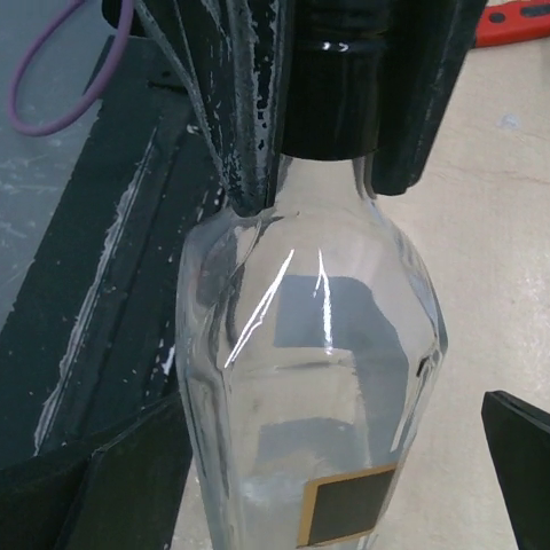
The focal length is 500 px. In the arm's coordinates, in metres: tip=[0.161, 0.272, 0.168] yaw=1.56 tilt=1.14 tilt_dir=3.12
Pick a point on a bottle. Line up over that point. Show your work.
Bottle: pixel (312, 331)
Going straight down, the gripper lands at: (339, 403)
Gap right in the image: about -0.006 m
Gap up in the image: about 0.008 m
Image right, in the arm's axes = (cos(yaw), sin(yaw)) = (cos(1.56), sin(1.56)) = (0.011, 1.000)
Image up, in the arm's axes = (-sin(yaw), cos(yaw)) = (-1.000, 0.011)
Move = gap right * image right + gap up * image up = -0.006 * (0.011, 1.000) + 0.008 * (-1.000, 0.011) = (-0.008, -0.006) m
New position = tip + move = (0.161, 0.272) + (-0.008, -0.006) = (0.153, 0.266) m
Distance to move = sqrt((-0.008)^2 + (-0.006)^2) = 0.010 m
Already lined up (within 0.02 m)? 0.010 < 0.02, so yes
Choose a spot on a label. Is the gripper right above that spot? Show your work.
Label: pixel (346, 497)
Going straight down, the gripper lands at: (339, 403)
Gap right in the image: about 0.002 m
Gap up in the image: about -0.026 m
Image right, in the arm's axes = (cos(yaw), sin(yaw)) = (cos(1.56), sin(1.56)) = (0.011, 1.000)
Image up, in the arm's axes = (-sin(yaw), cos(yaw)) = (-1.000, 0.011)
Move = gap right * image right + gap up * image up = 0.002 * (0.011, 1.000) + (-0.026) * (-1.000, 0.011) = (0.026, 0.002) m
New position = tip + move = (0.161, 0.272) + (0.026, 0.002) = (0.187, 0.274) m
Distance to move = sqrt(0.026^2 + 0.002^2) = 0.026 m
Lined up (within 0.02 m)? 0.026 >= 0.02, so no
